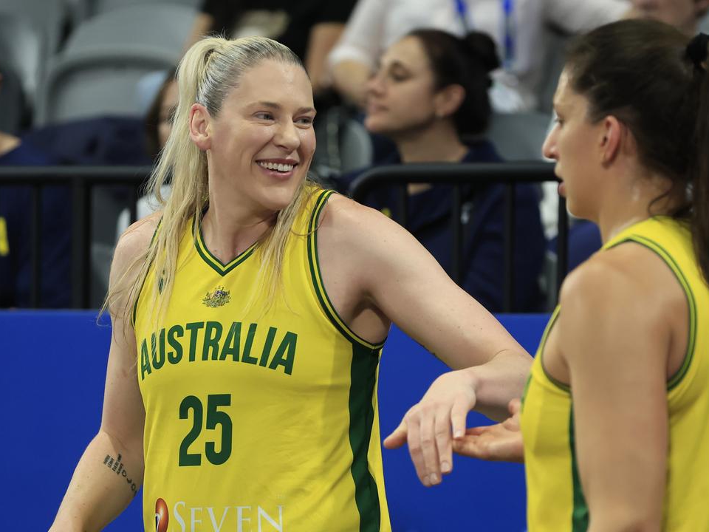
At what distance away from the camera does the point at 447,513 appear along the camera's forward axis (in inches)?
253

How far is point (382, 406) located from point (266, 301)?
2218 mm

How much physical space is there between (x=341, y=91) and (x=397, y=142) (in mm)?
2078

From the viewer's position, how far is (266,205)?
4388 millimetres

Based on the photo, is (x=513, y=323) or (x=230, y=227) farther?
(x=513, y=323)

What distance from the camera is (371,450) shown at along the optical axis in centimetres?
444

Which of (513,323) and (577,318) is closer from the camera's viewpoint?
(577,318)

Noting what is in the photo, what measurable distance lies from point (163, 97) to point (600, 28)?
20.0 feet

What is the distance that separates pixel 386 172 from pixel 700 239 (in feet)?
12.4

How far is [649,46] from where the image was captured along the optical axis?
10.2 ft

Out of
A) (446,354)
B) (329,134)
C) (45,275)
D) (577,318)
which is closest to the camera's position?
(577,318)

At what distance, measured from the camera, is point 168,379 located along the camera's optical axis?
4331mm

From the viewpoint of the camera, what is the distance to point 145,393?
4.44 m

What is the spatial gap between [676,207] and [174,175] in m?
1.75

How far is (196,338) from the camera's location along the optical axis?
4331 millimetres

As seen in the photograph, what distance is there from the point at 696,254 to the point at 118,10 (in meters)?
10.00

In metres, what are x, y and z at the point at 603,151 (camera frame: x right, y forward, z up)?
(0.32, 3.19, 0.15)

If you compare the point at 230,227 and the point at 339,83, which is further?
the point at 339,83

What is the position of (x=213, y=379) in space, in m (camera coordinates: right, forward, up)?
(-0.25, 4.28, -0.20)

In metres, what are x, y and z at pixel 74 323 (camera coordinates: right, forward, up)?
(-0.77, 6.84, -0.16)

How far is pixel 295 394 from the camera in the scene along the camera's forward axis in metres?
4.25

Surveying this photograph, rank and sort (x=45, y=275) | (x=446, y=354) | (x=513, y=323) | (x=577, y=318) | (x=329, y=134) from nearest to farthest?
(x=577, y=318) < (x=446, y=354) < (x=513, y=323) < (x=45, y=275) < (x=329, y=134)

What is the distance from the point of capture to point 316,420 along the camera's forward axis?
14.0ft
